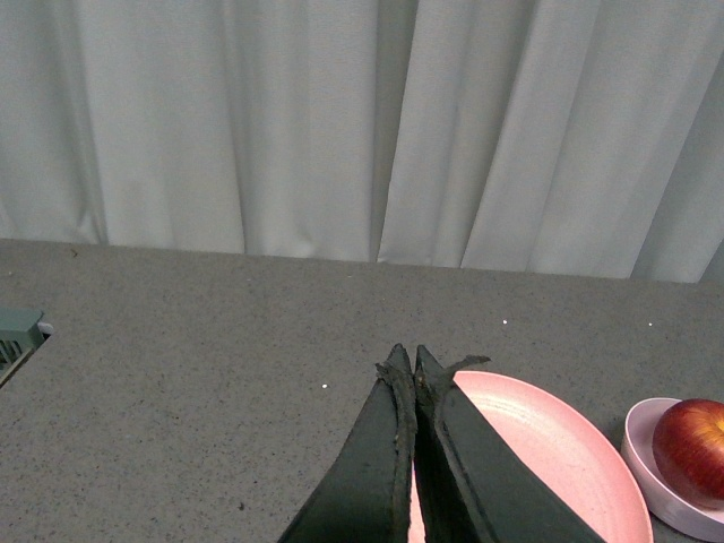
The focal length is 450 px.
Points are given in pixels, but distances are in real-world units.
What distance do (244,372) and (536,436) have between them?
0.297 meters

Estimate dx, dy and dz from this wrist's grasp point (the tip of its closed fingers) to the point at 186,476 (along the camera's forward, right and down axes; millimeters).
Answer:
(271, -156, 147)

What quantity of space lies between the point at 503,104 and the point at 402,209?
0.184m

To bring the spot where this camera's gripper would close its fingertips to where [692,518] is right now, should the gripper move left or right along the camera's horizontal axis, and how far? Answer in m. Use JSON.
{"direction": "right", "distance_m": 0.242}

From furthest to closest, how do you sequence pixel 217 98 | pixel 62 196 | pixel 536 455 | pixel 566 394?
pixel 62 196 > pixel 217 98 > pixel 566 394 > pixel 536 455

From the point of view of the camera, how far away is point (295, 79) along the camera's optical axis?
542 millimetres

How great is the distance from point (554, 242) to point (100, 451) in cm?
61.3

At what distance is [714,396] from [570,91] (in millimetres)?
384

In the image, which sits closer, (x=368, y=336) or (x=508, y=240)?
(x=368, y=336)

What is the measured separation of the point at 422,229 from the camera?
64.7 centimetres

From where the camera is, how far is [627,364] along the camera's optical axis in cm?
53.0

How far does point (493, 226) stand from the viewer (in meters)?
0.637

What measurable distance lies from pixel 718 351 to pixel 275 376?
21.62 inches

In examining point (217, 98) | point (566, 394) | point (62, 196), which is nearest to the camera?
point (566, 394)

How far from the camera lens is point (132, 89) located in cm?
54.9

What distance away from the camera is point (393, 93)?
56.0 cm

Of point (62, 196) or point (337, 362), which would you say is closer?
point (337, 362)

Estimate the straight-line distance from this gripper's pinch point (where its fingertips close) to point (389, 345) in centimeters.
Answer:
42.9

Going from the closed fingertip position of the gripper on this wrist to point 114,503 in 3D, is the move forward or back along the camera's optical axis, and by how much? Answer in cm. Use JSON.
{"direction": "forward", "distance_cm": 24.9}

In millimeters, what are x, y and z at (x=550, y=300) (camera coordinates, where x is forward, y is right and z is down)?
(631, 265, 31)

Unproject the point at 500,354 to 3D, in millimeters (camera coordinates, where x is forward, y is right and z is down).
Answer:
(528, 164, 89)

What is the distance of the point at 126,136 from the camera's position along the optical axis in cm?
58.2

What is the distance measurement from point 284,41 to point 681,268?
0.662 meters

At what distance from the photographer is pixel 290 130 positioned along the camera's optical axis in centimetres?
57.6

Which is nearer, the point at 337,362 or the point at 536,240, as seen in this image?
the point at 337,362

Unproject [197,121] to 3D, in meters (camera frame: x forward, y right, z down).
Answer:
(0.568, -0.207, -0.198)

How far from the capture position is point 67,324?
20.46 inches
